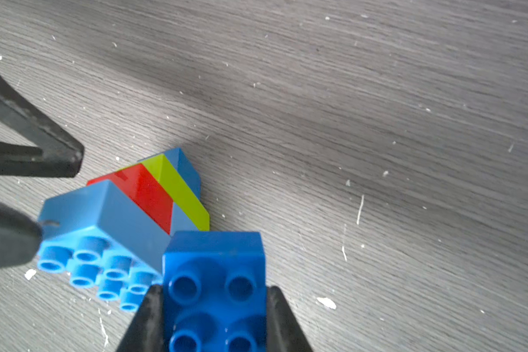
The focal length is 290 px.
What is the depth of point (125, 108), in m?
0.224
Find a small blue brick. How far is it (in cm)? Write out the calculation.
Position in the image: (215, 263)
Opposite edges: (164, 308), (265, 304)
Size in pixels = √((265 - 164)² + (308 - 304)²) = 101 px
Actual size ≈ 2.9 cm
Depth = focal length × actual size / size in pixels = 290 × 2.9 / 101 = 8.3 cm
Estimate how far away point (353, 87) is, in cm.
18.0
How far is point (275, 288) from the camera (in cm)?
9.1
